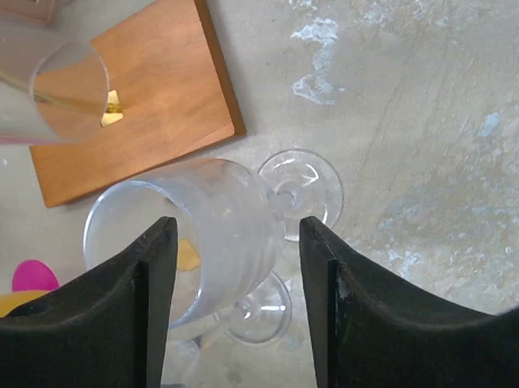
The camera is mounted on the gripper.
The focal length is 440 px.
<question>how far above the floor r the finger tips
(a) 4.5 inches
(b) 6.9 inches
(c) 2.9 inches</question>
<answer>b</answer>
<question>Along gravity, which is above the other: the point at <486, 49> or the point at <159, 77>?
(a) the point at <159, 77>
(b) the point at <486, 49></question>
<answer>a</answer>
